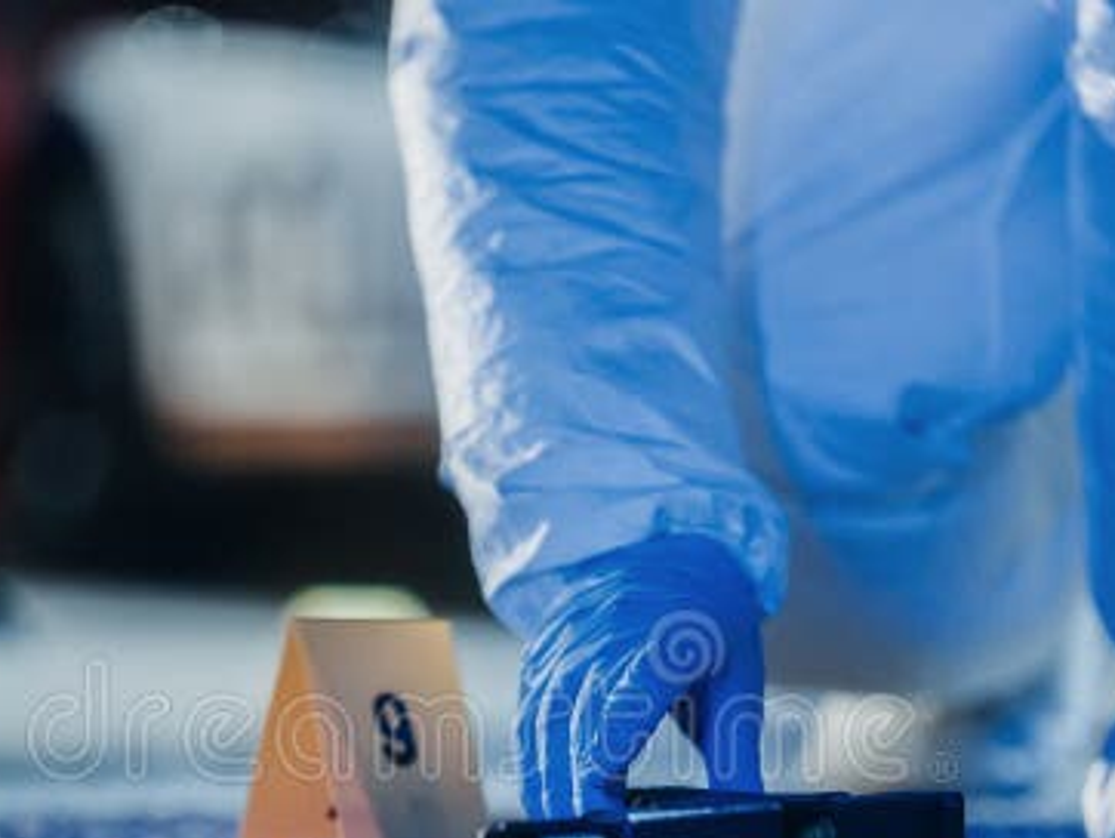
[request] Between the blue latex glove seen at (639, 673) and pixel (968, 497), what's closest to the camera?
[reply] It's the blue latex glove seen at (639, 673).
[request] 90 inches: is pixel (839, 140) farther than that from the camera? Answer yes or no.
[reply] No.
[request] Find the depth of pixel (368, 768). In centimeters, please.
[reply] I'd estimate 154.8 centimeters.
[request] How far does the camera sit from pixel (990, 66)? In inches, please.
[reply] It's 65.1 inches away.
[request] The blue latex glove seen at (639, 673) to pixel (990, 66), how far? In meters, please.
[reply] Around 0.381 meters, point to point.
